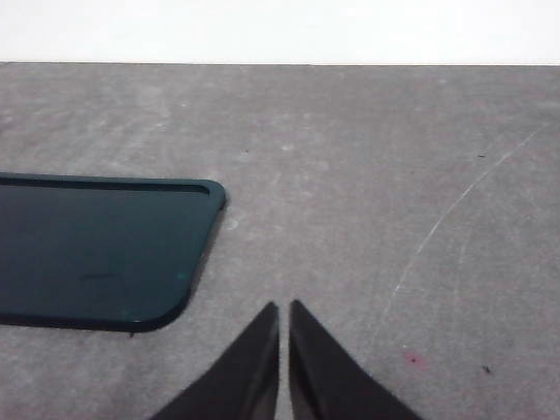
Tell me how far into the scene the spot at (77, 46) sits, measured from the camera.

Roughly 70.2 cm.

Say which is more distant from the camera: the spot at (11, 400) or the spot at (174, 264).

The spot at (174, 264).

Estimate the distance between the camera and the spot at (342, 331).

Roughly 26.8 cm.

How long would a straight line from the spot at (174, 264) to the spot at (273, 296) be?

Roughly 7.4 cm.

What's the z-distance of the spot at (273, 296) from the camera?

Roughly 29.3 cm.

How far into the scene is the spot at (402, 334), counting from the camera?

Roughly 26.6 cm.

